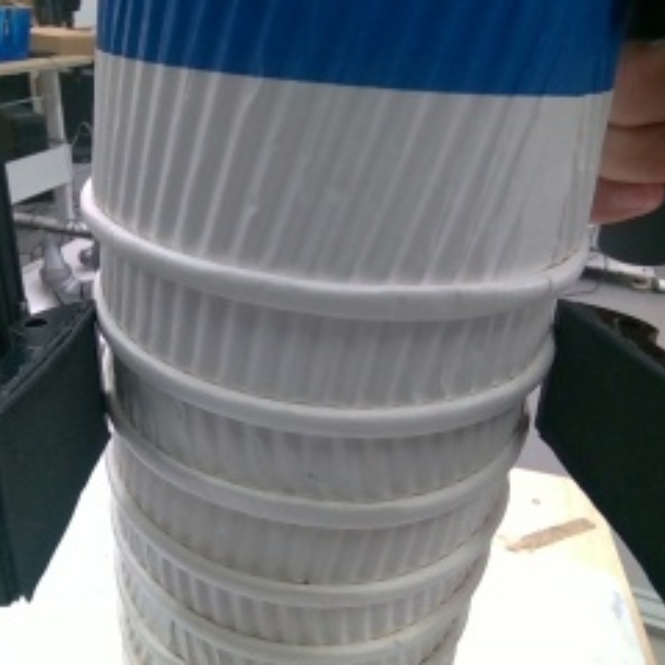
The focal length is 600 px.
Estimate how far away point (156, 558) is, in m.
0.09
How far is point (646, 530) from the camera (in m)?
0.08
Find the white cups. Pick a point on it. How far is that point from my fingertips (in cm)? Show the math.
Where the fingertips would meet: pixel (324, 365), depth ≈ 11.2 cm
White cups: pixel (320, 344), depth ≈ 6.6 cm
Forward = object depth - fingertip depth = 6.6 - 11.2 = -4.6 cm
Right of the fingertips ≈ -0.5 cm
Down from the fingertips ≈ -0.5 cm
Total distance = sqrt(forward^2 + right^2 + down^2) = sqrt((-4.6)^2 + (-0.5)^2 + (-0.5)^2) = 4.7 cm
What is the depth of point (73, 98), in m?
3.59
